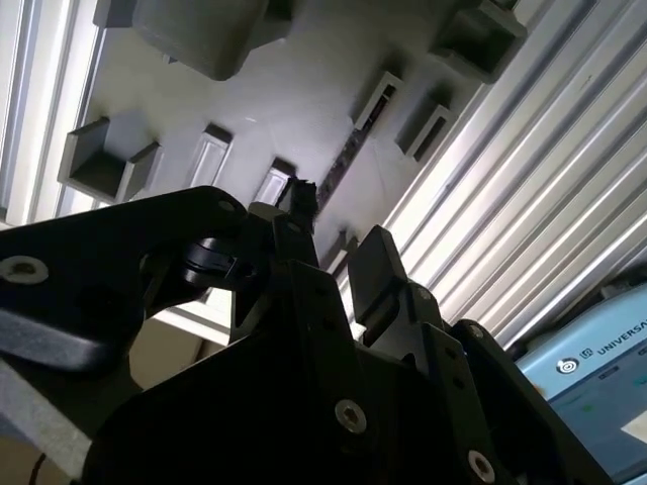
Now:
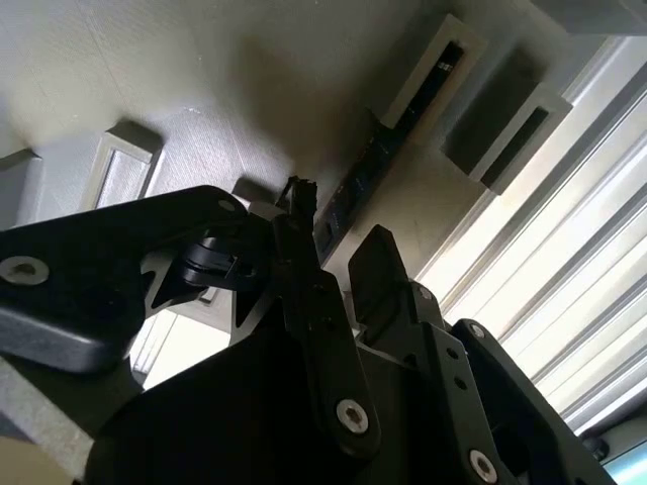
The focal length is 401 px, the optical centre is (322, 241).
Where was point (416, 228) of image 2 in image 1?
[380, 190]
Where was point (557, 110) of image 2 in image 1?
[450, 120]
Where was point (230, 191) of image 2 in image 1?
[269, 165]
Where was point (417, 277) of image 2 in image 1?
[383, 224]
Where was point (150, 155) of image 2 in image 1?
[225, 143]
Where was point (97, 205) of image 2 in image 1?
[193, 171]
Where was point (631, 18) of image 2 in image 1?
[472, 77]
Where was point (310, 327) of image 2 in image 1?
on the gripper
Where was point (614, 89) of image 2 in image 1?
[496, 107]
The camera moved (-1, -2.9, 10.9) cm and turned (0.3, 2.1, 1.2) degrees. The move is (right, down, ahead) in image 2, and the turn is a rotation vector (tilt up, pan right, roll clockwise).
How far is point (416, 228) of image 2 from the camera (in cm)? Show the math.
Same point in image 1: (380, 190)
Lens distortion: small
With the camera's turn undone = (380, 190) rotated by (-0.3, -2.1, -1.2) degrees = (364, 191)
Shift in x = 364 − 416 = -52 px
Pixels from centre = 364 − 322 = 42 px
Depth = (focal length × move right − pixels from centre × move ahead) ÷ shift = (401 × (-1) − 42 × 10.9) ÷ (-52) = (-401 − 457.8) ÷ (-52) = -858.8 ÷ (-52) = 16.5 cm
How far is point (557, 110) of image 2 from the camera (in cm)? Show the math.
Same point in image 1: (450, 120)
Lens distortion: small
With the camera's turn undone = (450, 120) rotated by (-0.3, -2.1, -1.2) degrees = (431, 121)
Shift in x = 431 − 557 = -126 px
Pixels from centre = 431 − 322 = 109 px
Depth = (focal length × move right − pixels from centre × move ahead) ÷ shift = (401 × (-1) − 109 × 10.9) ÷ (-126) = (-401 − 1188.1) ÷ (-126) = -1589.1 ÷ (-126) = 12.6 cm
